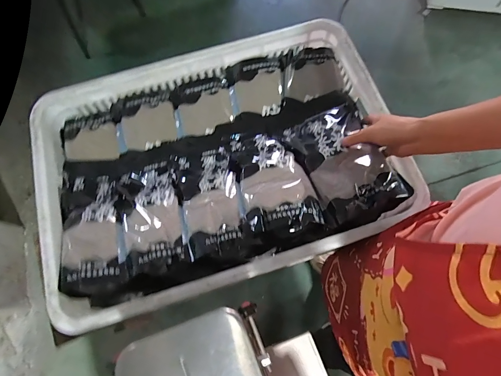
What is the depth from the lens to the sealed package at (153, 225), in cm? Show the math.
Edge pixels: (138, 170), (158, 275)
Physical size parallel to the image plane ≈ 18.3 cm
Size in the image = √((158 - 138)² + (275 - 170)²) = 107 px
Focal length ≈ 300 px
Depth = focal length · physical size / size in the image = 300 · 18.3 / 107 = 51.3 cm
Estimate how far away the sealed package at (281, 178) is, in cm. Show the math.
Edge pixels: (263, 135), (263, 232)
Physical size parallel to the image plane ≈ 16.6 cm
Size in the image = 232 - 135 = 97 px
Depth = focal length · physical size / size in the image = 300 · 16.6 / 97 = 51.3 cm
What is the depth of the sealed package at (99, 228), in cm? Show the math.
Edge pixels: (94, 161), (94, 295)
Physical size parallel to the image plane ≈ 23.3 cm
Size in the image = 295 - 161 = 134 px
Depth = focal length · physical size / size in the image = 300 · 23.3 / 134 = 52.2 cm
